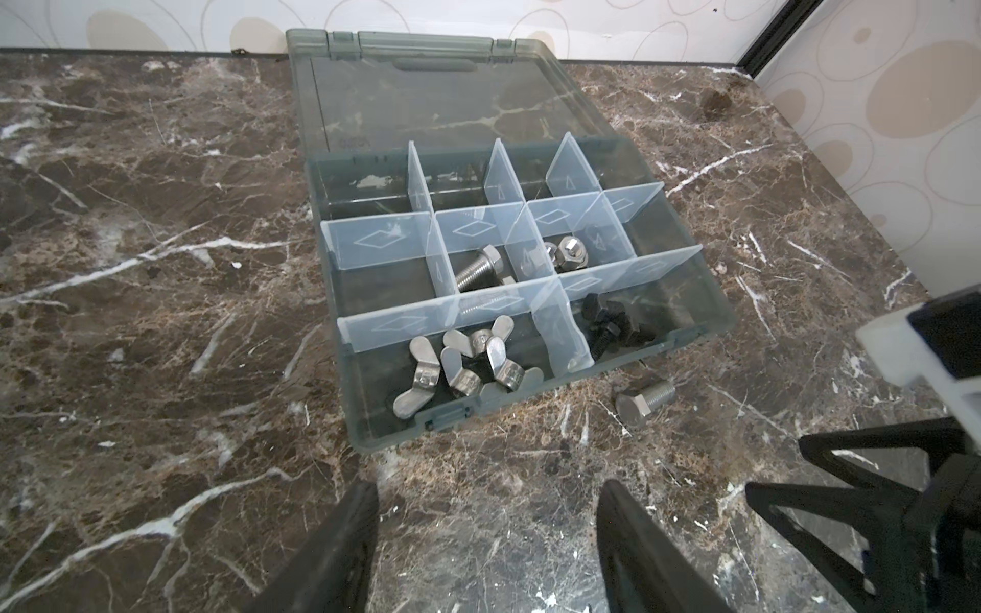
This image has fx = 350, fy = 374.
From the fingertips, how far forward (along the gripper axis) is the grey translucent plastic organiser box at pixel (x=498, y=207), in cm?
19.7 cm
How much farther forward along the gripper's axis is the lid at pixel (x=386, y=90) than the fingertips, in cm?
35.4 cm
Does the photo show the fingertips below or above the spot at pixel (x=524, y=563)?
Above
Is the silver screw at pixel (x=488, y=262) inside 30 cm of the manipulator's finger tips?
Yep
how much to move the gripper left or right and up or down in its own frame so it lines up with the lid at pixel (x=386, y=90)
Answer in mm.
Left 104 mm / up 113 mm
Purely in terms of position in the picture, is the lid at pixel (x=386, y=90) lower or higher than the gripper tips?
Higher
